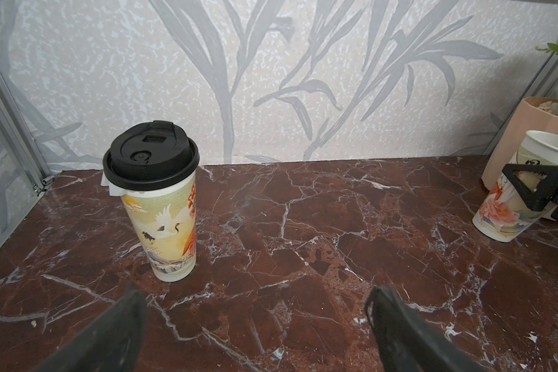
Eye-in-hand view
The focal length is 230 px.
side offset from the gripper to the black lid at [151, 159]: left: 0.098 metres
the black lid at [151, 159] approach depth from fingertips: 0.131 metres
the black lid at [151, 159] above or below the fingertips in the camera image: above
